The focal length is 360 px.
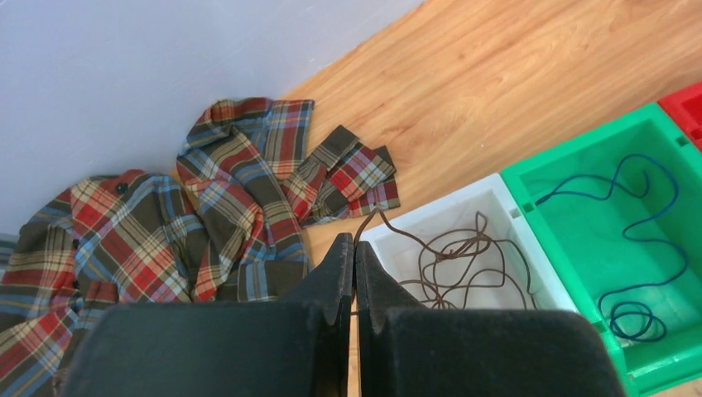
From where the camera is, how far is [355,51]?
448 mm

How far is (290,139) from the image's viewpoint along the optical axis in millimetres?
420

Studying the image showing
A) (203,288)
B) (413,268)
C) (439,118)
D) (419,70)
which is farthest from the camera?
(419,70)

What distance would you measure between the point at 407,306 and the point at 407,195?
0.30 m

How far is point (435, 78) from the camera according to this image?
40.4cm

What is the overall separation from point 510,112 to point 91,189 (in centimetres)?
46.8

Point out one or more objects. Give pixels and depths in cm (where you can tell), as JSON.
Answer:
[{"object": "brown wire", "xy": [463, 257]}, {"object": "white bin", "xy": [439, 208], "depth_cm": 28.1}]

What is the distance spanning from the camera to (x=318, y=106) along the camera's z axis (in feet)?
1.44

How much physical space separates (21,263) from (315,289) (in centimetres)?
48.1

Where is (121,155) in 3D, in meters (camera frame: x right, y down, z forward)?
(-0.276, -0.054, 0.414)

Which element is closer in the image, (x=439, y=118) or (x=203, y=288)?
(x=203, y=288)

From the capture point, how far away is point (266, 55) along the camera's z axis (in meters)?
0.40

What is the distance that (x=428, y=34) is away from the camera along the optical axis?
42.5cm

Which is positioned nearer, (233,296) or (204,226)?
(233,296)

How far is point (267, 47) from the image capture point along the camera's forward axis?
15.44 inches

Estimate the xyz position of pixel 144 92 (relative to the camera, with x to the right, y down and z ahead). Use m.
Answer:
(-0.219, -0.113, 0.365)

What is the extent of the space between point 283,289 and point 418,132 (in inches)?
8.56

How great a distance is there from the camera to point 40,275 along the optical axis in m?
0.41
